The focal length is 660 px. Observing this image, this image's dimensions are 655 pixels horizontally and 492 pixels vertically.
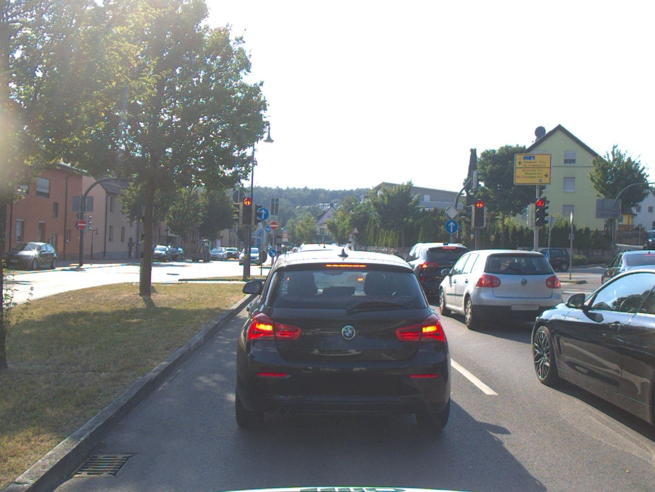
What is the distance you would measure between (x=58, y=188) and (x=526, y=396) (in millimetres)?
49669

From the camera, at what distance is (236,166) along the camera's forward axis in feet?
55.1

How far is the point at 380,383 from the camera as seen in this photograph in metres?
4.77

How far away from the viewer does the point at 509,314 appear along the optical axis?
12.1 meters

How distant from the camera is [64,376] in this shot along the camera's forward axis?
6805mm

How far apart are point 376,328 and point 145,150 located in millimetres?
12319

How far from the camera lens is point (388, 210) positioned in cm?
6132

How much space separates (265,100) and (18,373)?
38.1ft

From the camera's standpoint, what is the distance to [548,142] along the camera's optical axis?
6996 cm

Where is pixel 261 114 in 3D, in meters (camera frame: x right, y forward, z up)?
(-1.77, 17.70, 3.36)

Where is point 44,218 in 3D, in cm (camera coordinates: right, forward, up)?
(-2078, 4817, 194)

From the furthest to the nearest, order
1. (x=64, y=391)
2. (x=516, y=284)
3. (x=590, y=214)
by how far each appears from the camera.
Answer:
(x=590, y=214) > (x=516, y=284) > (x=64, y=391)

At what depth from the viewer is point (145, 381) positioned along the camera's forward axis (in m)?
6.71

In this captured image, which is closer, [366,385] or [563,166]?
[366,385]

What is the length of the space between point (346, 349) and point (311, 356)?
26cm

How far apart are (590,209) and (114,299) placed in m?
61.8

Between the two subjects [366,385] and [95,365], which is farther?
[95,365]

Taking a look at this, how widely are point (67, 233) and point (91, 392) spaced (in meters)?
50.8

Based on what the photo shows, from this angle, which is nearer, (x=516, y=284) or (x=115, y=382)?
(x=115, y=382)

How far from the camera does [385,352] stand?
4874mm

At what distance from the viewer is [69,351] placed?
8274 mm

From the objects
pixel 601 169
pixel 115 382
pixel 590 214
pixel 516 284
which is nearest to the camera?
pixel 115 382

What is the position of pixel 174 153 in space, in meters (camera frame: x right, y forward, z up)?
(-3.53, 15.20, 2.04)
